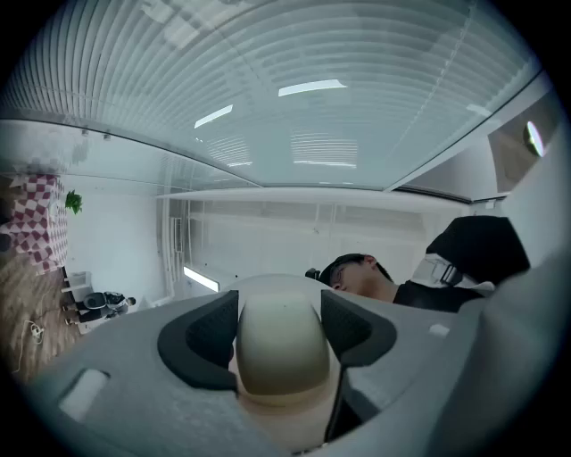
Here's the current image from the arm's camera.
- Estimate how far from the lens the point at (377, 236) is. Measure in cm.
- Close to 195.4 cm.
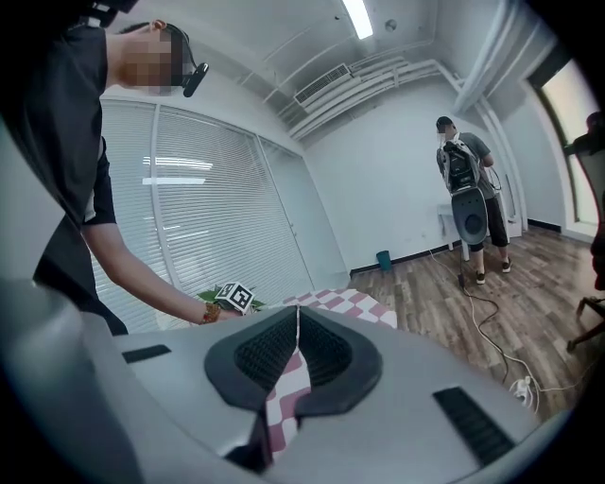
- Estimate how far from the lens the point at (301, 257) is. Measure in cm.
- Close to 146.9 cm.
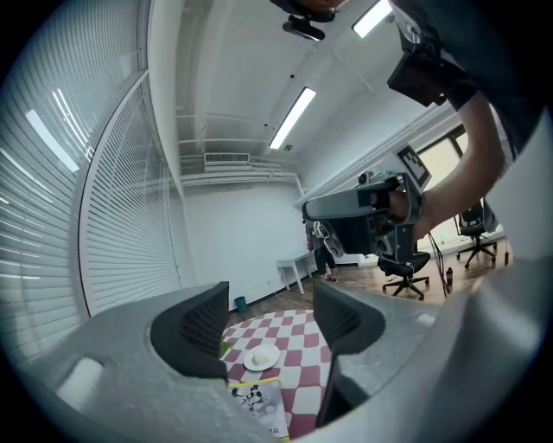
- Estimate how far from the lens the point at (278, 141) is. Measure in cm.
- Close to 217.7 cm.
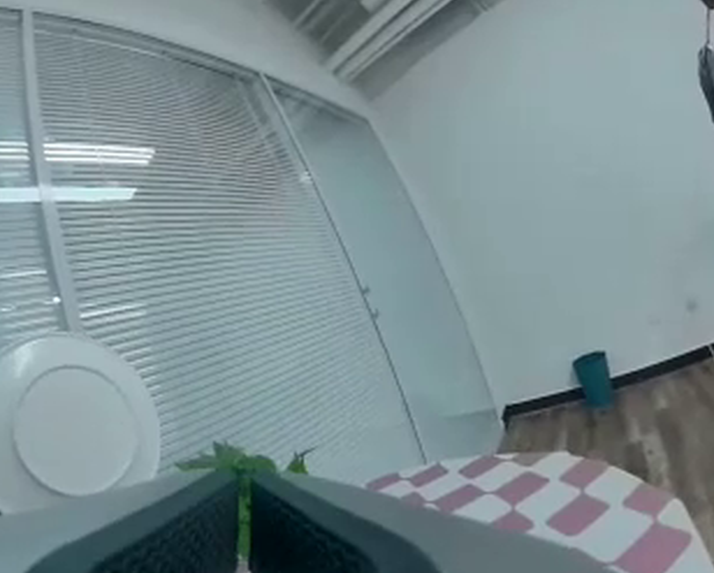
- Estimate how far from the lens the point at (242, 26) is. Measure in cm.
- Close to 166.8 cm.
